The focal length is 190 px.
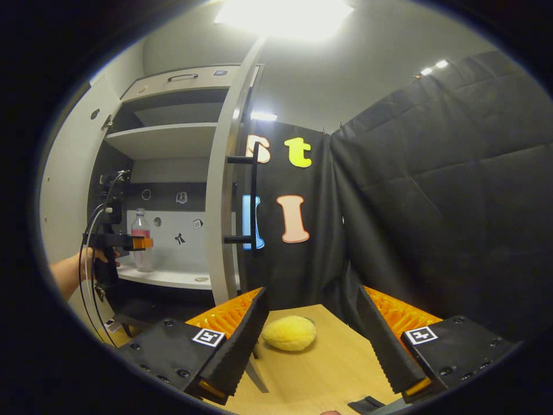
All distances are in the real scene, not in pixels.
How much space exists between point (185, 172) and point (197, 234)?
294 mm

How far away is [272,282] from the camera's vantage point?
0.921m

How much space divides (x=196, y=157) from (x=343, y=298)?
1.146 metres

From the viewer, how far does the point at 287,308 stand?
2.979 feet

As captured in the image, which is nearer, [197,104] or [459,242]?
[459,242]

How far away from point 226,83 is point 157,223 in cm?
64.8

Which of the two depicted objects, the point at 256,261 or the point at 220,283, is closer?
the point at 220,283

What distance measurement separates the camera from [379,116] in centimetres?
79.8

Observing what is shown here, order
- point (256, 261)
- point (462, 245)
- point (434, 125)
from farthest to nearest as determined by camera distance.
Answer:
point (256, 261) → point (434, 125) → point (462, 245)

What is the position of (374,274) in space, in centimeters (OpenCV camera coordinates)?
(49.5, 39.6, 79.9)

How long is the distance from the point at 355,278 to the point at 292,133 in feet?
3.805

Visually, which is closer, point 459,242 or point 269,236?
point 459,242

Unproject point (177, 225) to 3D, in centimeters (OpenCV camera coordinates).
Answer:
(-41.4, 8.0, 68.2)

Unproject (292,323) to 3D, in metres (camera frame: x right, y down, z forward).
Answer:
(0.034, 0.421, 0.487)

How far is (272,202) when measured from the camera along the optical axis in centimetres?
101.0

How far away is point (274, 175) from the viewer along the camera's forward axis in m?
1.059

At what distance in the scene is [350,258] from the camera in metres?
1.003

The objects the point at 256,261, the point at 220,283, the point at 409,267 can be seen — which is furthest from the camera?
the point at 256,261

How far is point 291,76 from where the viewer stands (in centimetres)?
139.4

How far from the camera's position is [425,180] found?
55.2 cm

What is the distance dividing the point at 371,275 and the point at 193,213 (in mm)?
922

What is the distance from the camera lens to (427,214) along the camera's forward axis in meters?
0.545

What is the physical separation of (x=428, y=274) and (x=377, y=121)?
3.023ft
